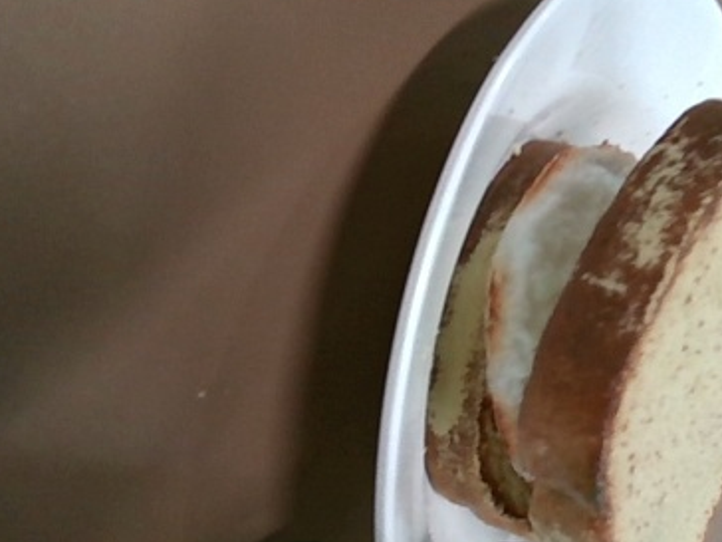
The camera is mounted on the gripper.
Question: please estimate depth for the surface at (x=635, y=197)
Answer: Roughly 5.8 inches.

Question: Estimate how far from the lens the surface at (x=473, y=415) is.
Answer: Roughly 6.7 inches.

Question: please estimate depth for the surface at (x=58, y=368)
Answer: Roughly 4.7 inches.

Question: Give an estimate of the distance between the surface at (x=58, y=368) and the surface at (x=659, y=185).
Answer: Roughly 4.4 inches.

